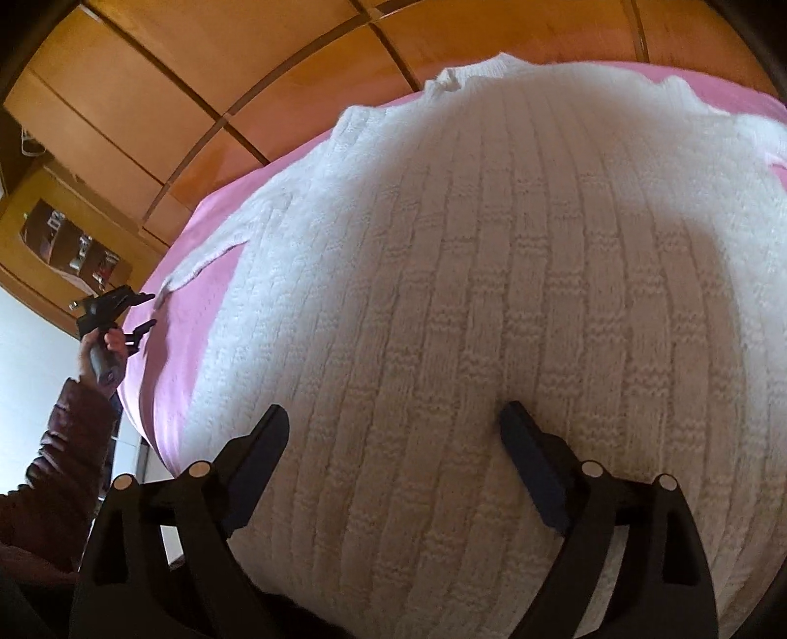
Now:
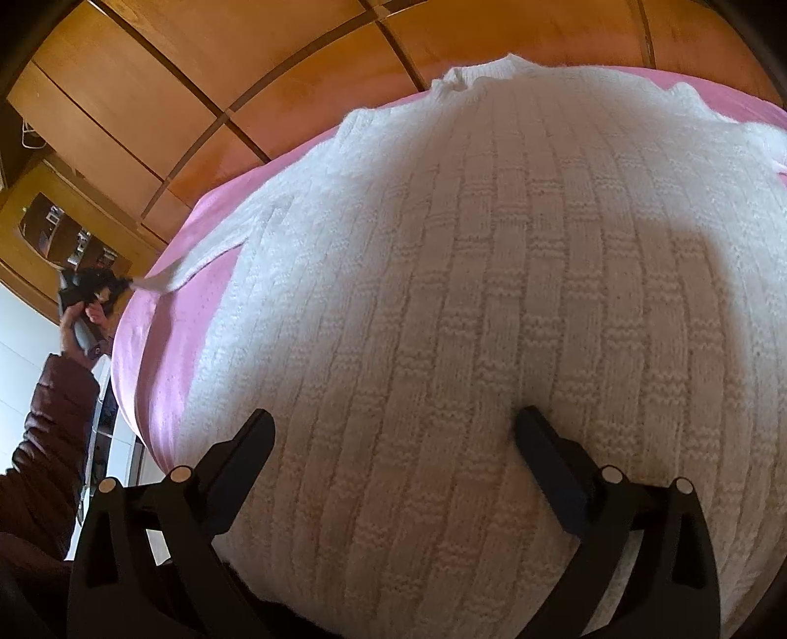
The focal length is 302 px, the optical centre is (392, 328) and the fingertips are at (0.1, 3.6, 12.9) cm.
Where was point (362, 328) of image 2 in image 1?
[354, 326]
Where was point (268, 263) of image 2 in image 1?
[267, 265]
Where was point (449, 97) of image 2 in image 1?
[442, 98]
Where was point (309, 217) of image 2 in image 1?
[306, 219]
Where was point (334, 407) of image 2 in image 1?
[328, 401]
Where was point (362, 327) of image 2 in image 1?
[355, 325]
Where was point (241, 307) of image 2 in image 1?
[242, 308]
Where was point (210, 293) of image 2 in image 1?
[212, 294]
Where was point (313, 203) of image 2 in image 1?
[310, 205]
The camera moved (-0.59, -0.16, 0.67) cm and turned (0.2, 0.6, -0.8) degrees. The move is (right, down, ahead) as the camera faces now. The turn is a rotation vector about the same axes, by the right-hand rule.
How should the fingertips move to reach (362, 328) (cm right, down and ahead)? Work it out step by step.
Same point in image 1: (354, 326)
Lens distortion: small
With the camera's turn undone = (354, 326) rotated by (-0.2, -0.6, 0.8) degrees = (351, 326)
Parallax in x = 351 - 362 = -11 px
Pixels from centre = 351 - 392 = -41 px
Depth = (focal length · move right - pixels from centre · move ahead) / parallax = (302 · (-0.59) - (-41) · 0.67) / (-11) = (-178.18 - (-27.47)) / (-11) = -150.71 / (-11) = 13.7 cm
Right of the camera = (x - centre x) · depth / focal length = (362 - 392) · 13.7 / 302 = -1.4 cm
Down from the camera = (y - centre y) · depth / focal length = (328 - 328) · 13.7 / 302 = 0.0 cm
Offset = (right, down, depth) - fingertips = (-1.4, 0.0, 13.7) - (0.1, 3.6, 12.9) = (-1.5, -3.6, 0.8) cm
Between the fingers? no
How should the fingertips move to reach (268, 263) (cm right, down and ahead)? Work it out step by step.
Same point in image 1: (267, 265)
Lens distortion: small
With the camera's turn undone = (267, 265) rotated by (-0.2, -0.6, 0.8) degrees = (264, 264)
Parallax in x = 264 - 268 = -4 px, too small to triangulate
Depth by eye ≈ 21.3 cm
Right of the camera ≈ -9.4 cm
Down from the camera ≈ -5.0 cm
Offset = (right, down, depth) - fingertips = (-9.4, -5.0, 21.3) - (0.1, 3.6, 12.9) = (-9.5, -8.6, 8.4) cm
Between the fingers? no
